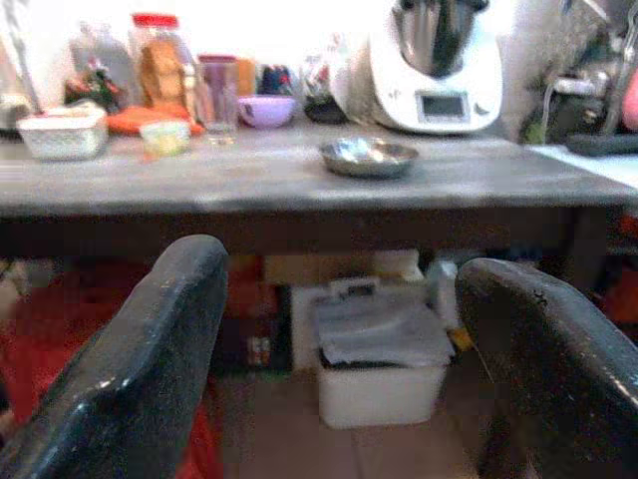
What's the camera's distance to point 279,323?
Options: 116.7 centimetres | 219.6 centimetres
116.7 centimetres

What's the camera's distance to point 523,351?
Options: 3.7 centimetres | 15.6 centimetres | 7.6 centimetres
7.6 centimetres

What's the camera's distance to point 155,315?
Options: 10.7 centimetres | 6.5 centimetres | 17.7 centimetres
6.5 centimetres

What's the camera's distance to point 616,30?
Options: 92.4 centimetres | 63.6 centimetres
92.4 centimetres

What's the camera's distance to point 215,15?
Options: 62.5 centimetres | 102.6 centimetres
102.6 centimetres

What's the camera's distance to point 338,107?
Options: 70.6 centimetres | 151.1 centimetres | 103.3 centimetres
103.3 centimetres

